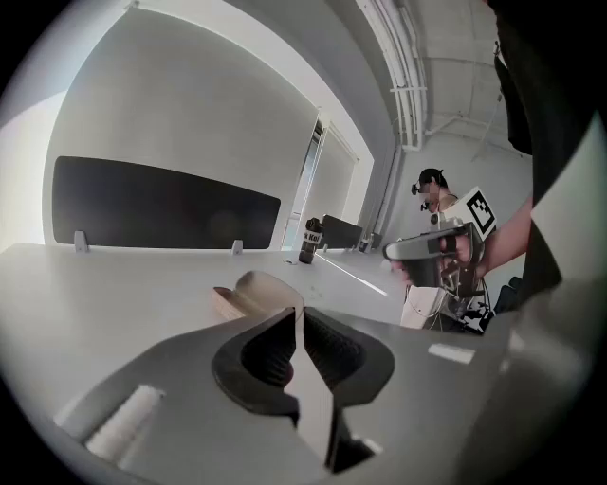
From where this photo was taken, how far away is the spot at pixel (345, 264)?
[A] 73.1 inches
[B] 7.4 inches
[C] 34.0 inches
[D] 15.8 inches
[C] 34.0 inches
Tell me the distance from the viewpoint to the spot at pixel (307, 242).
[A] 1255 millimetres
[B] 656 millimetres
[B] 656 millimetres
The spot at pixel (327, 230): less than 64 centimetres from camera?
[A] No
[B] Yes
[A] No
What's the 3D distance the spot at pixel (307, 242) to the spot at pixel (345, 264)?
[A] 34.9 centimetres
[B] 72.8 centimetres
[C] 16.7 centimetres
[A] 34.9 centimetres
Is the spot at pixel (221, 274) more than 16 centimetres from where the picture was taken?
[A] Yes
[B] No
[A] Yes
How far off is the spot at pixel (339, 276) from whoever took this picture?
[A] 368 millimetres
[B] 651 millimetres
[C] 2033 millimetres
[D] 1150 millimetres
[B] 651 millimetres
